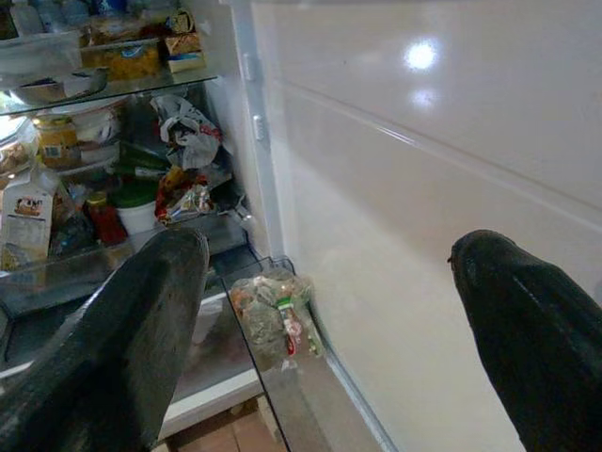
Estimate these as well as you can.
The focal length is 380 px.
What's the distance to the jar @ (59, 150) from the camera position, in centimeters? Approximately 65.6 cm
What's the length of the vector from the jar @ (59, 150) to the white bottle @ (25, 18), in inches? Approximately 9.4 in
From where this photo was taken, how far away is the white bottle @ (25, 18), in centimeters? Approximately 66.4 cm
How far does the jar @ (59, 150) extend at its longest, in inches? Approximately 3.5 in
